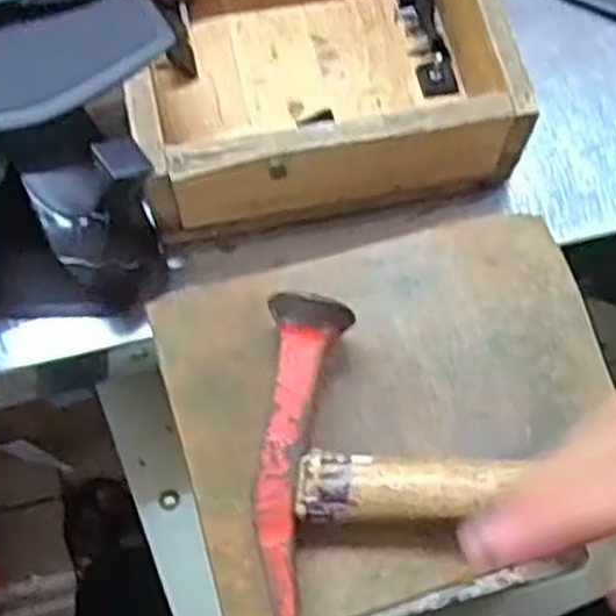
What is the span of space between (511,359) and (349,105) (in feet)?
0.532

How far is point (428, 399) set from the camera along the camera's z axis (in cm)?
36.3

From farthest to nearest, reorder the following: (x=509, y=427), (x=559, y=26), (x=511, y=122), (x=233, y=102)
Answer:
1. (x=559, y=26)
2. (x=233, y=102)
3. (x=511, y=122)
4. (x=509, y=427)

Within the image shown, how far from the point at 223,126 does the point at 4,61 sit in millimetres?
104

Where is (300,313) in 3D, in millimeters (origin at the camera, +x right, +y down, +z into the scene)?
(-3, 2, 342)

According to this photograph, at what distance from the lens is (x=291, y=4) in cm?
48.2

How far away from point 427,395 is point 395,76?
7.19 inches

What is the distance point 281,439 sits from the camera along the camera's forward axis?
32.9 centimetres

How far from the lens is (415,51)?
1.510 feet

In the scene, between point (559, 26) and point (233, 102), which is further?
point (559, 26)

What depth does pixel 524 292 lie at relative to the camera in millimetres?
383

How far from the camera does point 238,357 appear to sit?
0.371m

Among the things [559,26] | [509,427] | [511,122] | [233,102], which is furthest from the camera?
[559,26]

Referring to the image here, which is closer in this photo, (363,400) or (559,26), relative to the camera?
(363,400)

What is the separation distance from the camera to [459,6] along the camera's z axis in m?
0.433

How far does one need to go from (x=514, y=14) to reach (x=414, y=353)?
0.232 metres

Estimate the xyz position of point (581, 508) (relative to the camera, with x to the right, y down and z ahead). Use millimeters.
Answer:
(62, 45, 190)

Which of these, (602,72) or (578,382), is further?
(602,72)

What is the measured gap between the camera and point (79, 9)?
1.321 ft

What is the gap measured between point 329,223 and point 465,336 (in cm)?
10.6

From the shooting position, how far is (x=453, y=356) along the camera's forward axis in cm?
37.0

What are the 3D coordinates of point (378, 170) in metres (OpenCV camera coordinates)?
(0.033, -0.064, 0.406)

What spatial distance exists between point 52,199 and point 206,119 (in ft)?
0.303
